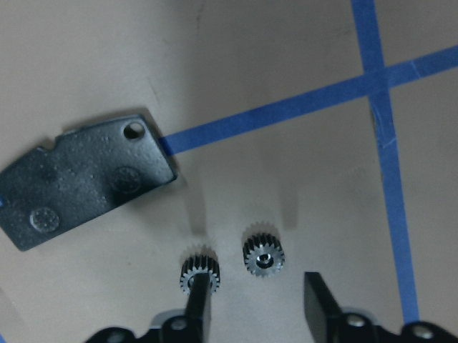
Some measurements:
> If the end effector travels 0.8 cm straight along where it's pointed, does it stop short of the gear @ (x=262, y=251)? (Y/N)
Y
